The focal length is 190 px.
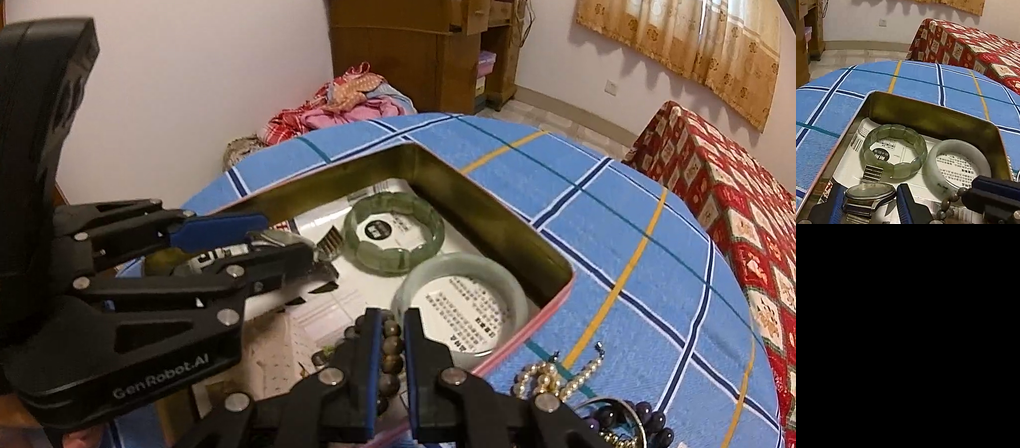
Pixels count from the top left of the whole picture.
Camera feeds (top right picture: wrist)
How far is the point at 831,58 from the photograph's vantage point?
183.1 centimetres

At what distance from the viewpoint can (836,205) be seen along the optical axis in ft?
0.28

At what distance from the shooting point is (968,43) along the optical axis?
0.78 metres

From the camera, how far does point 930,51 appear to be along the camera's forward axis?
3.906 ft

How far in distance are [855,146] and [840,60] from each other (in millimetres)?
1846

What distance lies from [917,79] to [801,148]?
226mm

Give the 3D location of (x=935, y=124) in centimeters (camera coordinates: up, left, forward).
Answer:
(-1.3, -3.0, 21.1)

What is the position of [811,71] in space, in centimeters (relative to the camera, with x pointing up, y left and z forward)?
(39.9, 86.2, 154.4)

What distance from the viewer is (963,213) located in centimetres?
15.1

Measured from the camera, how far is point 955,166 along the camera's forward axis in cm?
19.7

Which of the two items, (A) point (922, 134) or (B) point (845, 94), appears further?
(B) point (845, 94)

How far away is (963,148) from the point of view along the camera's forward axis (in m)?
0.21

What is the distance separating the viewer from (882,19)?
198.0 cm

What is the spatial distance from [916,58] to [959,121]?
1.33m

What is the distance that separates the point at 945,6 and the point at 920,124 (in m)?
2.25

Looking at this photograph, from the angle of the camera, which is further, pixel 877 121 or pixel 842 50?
pixel 842 50

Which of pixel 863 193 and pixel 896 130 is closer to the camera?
pixel 863 193

